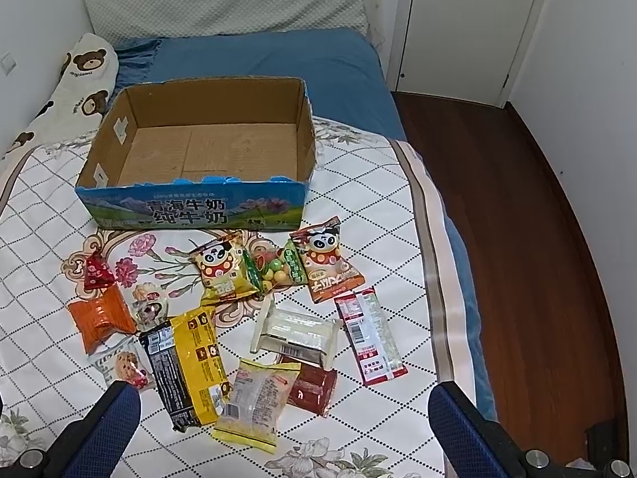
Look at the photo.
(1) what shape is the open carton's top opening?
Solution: Roughly rectangular
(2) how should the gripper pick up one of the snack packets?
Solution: Pinch it gently so the wrapper doesn't burst and the food inside isn't crushed.
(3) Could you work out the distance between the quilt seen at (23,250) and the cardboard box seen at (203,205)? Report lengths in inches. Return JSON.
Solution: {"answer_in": 14.6}
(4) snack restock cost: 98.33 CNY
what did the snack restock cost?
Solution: The snack restock cost 98.33 CNY.
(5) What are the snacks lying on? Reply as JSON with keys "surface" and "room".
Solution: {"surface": "bed with a white patterned cover", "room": "bedroom"}
